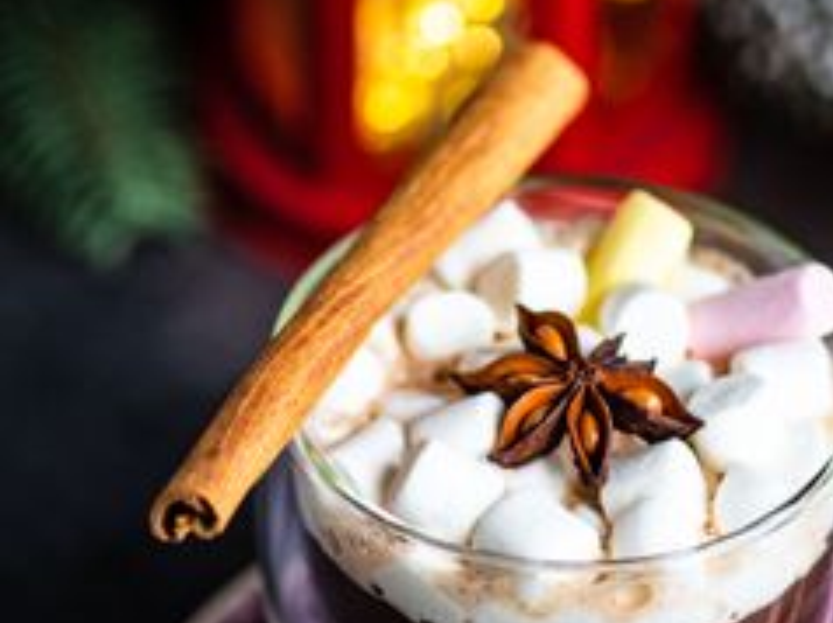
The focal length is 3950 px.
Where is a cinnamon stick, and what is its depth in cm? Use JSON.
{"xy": [372, 285], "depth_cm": 54.6}
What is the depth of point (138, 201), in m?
0.706
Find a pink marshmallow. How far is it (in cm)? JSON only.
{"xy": [768, 313], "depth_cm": 55.2}
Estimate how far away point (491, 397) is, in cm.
54.0
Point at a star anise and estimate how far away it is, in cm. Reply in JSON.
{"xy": [575, 397], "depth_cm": 53.4}
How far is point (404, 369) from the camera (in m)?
0.558
